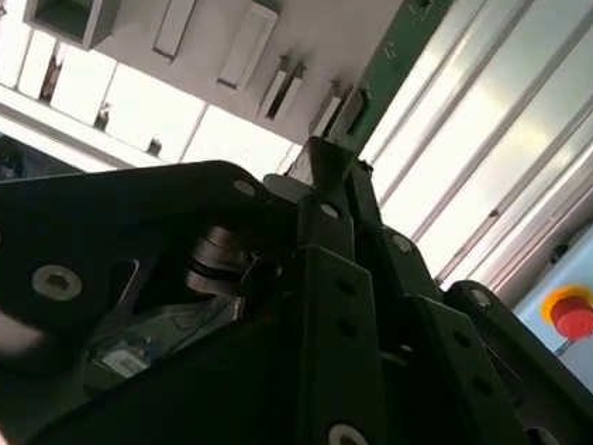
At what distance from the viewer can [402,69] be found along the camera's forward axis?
0.488 feet

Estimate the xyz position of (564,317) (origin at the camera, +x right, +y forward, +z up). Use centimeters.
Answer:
(18.4, 38.3, -6.5)

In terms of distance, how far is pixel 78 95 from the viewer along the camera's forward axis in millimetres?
372

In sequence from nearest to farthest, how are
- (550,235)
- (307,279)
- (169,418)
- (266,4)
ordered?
(169,418) → (307,279) → (266,4) → (550,235)

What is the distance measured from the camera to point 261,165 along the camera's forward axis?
0.40m

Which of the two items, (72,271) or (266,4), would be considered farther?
(266,4)

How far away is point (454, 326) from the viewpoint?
9.7 cm

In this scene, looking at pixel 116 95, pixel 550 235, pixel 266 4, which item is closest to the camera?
pixel 266 4

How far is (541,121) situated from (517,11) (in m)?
0.08

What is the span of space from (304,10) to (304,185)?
223 millimetres

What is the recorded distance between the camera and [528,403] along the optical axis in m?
0.10

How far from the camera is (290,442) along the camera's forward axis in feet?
0.21

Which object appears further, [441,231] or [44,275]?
[441,231]

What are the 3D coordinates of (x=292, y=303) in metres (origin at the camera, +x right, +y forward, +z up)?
(-0.001, 0.089, -0.013)

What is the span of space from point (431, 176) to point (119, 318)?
1.090 feet

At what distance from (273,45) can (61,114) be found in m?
0.16

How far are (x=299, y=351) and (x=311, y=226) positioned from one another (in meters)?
0.04

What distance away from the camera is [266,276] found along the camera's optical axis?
0.381 ft

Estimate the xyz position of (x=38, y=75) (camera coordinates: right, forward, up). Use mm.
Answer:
(-171, 365, 98)

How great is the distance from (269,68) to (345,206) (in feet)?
0.79

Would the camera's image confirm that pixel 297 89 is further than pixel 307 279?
Yes

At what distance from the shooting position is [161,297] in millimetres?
103

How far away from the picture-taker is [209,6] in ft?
1.08
